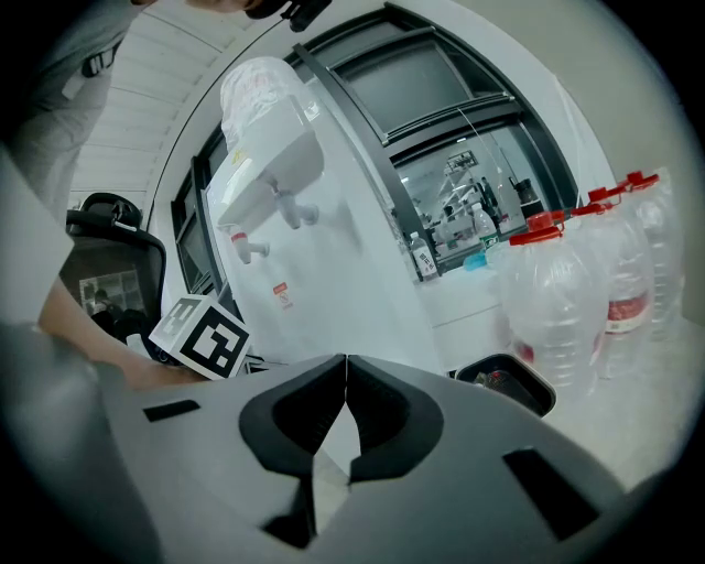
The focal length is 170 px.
the surface at (270, 338) → the surface at (433, 380) length ... 29.9 centimetres
the surface at (252, 202) → the surface at (375, 140) length ... 75.3 centimetres
the surface at (464, 153) → the surface at (223, 239) length ... 112.7 centimetres
